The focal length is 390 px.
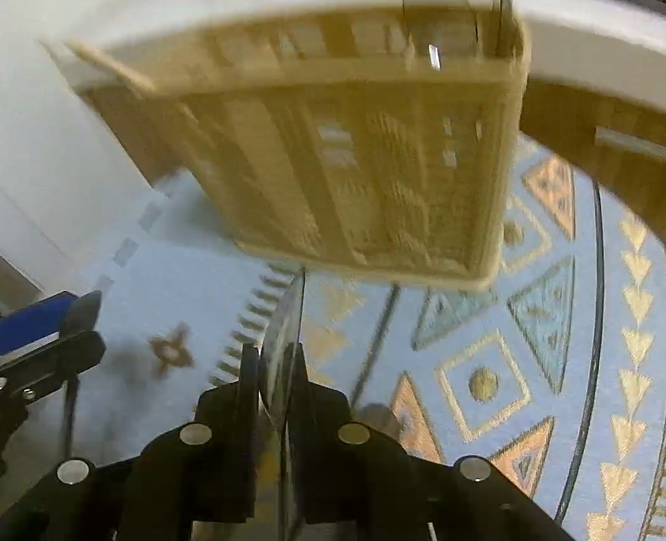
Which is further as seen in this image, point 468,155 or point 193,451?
point 468,155

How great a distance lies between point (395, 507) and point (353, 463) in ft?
0.058

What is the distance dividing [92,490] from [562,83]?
34.4 cm

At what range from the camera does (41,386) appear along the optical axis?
0.129 metres

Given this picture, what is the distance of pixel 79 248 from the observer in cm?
53.0

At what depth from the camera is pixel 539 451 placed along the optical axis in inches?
6.90

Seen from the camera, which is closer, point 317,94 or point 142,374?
point 317,94

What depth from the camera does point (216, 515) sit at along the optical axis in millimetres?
65

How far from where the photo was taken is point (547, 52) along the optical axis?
0.734 feet

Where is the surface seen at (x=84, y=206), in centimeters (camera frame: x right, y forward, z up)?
(-38.6, 52.4, 10.1)

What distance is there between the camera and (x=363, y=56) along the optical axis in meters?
0.195

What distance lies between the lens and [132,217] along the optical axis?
352mm

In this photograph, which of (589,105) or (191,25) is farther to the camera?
(191,25)

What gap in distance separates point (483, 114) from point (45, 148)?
562mm

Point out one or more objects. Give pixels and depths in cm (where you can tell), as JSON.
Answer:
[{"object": "metal spoon", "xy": [284, 309]}, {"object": "wooden utensil organizer", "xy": [358, 168], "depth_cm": 18.1}, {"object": "round light-blue patterned cloth", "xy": [562, 360], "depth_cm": 19.8}]

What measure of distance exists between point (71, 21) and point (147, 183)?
1.068 feet

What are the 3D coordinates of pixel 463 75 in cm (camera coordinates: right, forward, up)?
(4.9, 12.3, 6.8)

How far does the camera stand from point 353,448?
0.271 ft
